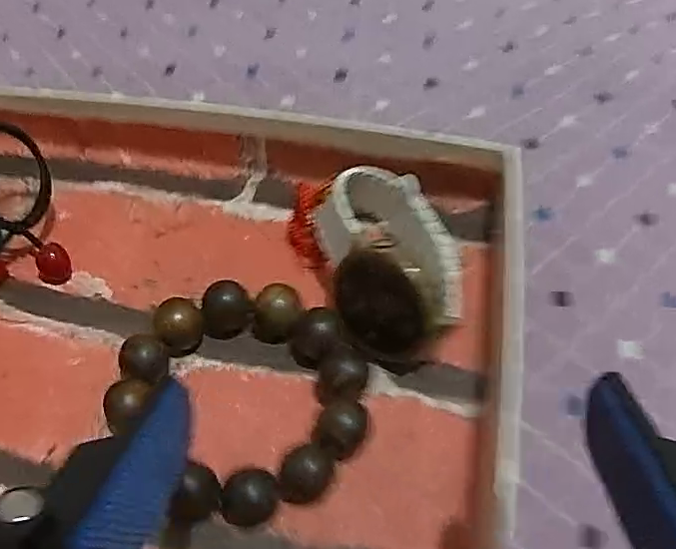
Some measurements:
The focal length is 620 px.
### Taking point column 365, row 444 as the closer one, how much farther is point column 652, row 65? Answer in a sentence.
The depth of point column 652, row 65 exceeds that of point column 365, row 444 by 16.0 cm.

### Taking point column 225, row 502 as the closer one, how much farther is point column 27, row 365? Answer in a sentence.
The depth of point column 27, row 365 exceeds that of point column 225, row 502 by 4.3 cm.

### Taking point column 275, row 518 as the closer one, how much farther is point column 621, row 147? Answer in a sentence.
The depth of point column 621, row 147 exceeds that of point column 275, row 518 by 11.9 cm.

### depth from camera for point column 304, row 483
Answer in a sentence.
Point column 304, row 483 appears at a camera distance of 18.5 cm.

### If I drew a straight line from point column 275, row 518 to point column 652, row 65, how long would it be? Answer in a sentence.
Going straight from point column 275, row 518 to point column 652, row 65 covers 37.0 cm.

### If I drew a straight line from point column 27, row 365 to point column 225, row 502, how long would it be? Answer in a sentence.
Point column 225, row 502 lies at a distance from point column 27, row 365 of about 10.5 cm.

